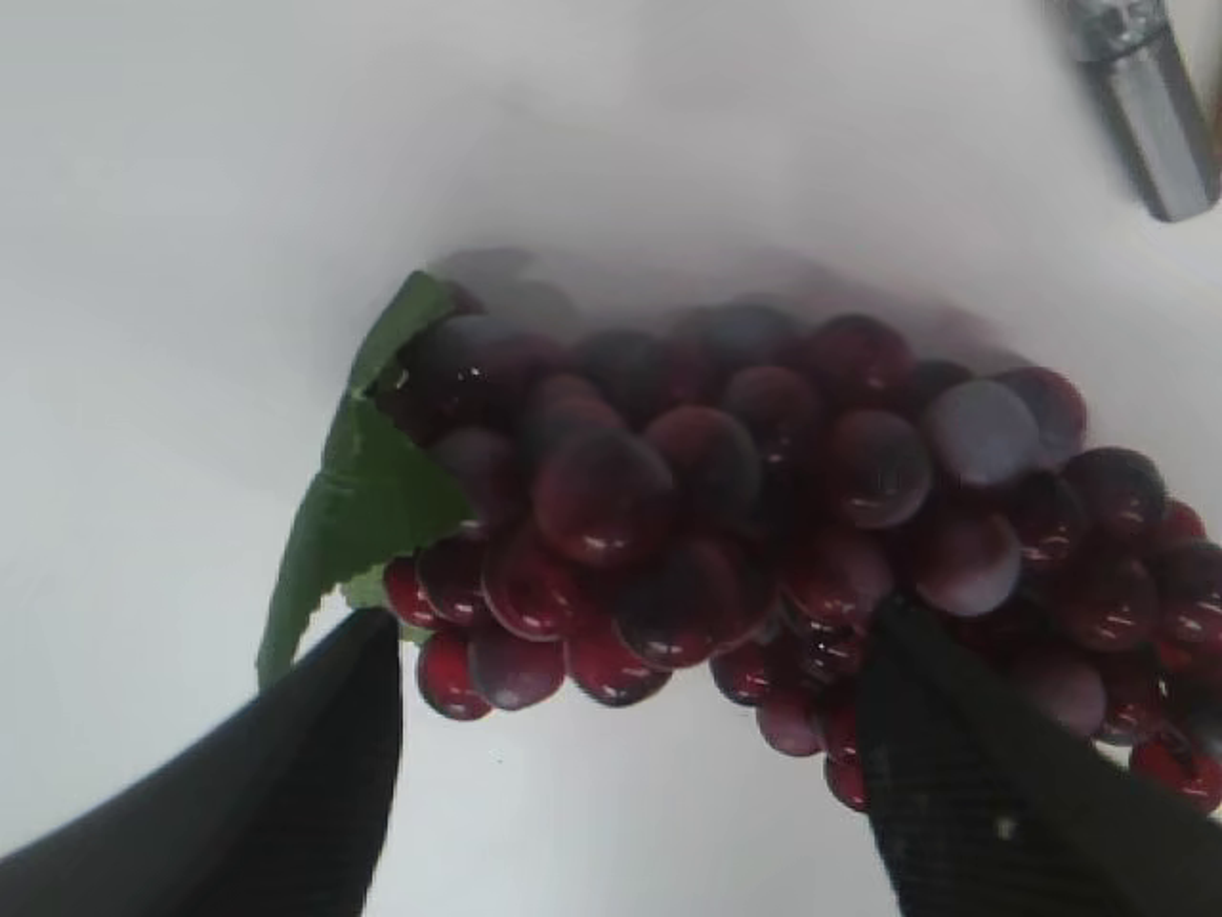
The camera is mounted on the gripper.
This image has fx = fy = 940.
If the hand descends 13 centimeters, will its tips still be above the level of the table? No.
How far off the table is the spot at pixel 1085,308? 0.0 centimeters.
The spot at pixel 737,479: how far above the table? 5.3 centimeters.
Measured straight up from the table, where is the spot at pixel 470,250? 0.0 centimeters.
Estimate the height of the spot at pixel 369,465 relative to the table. 5.7 centimeters.
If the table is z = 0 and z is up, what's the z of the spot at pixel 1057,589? 4.4 centimeters.
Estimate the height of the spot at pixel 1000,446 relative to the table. 4.0 centimeters.
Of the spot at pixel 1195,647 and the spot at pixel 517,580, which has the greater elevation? The spot at pixel 517,580.
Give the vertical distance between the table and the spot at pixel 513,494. 5.0 centimeters.
